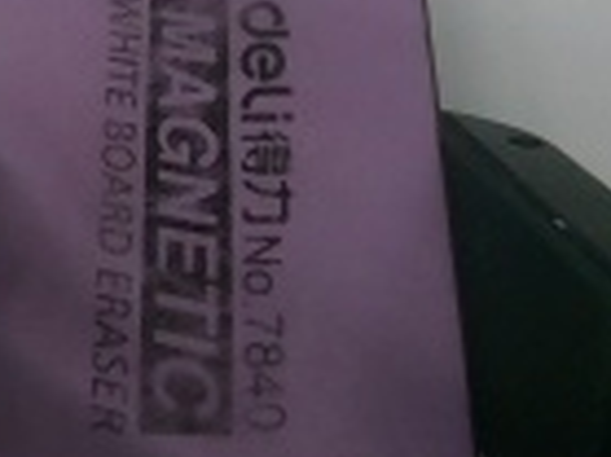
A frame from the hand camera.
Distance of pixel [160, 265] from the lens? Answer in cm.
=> 8.4 cm
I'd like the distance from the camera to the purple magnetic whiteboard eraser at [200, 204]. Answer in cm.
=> 8.6 cm
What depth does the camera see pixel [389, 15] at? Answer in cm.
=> 9.2 cm
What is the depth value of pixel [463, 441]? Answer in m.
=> 0.083 m
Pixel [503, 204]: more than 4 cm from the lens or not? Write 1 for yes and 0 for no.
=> 1
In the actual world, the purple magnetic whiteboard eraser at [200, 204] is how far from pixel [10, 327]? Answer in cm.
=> 2.0 cm
